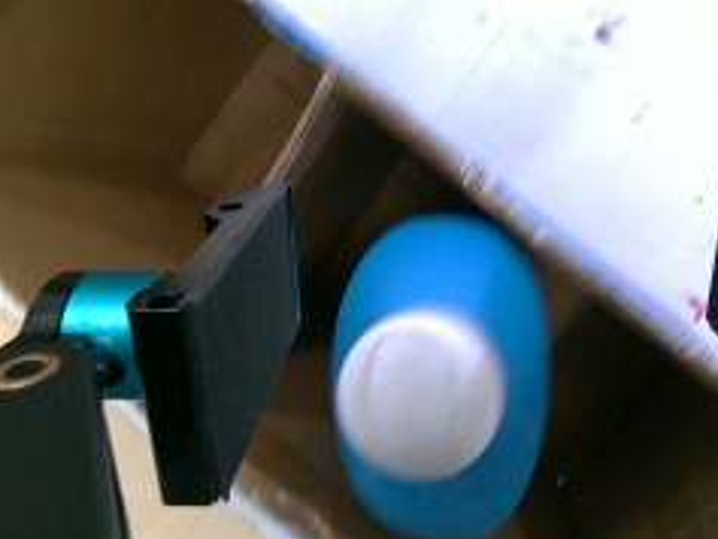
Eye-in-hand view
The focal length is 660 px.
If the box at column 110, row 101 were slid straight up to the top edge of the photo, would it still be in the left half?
yes
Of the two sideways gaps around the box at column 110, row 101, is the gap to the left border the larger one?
no
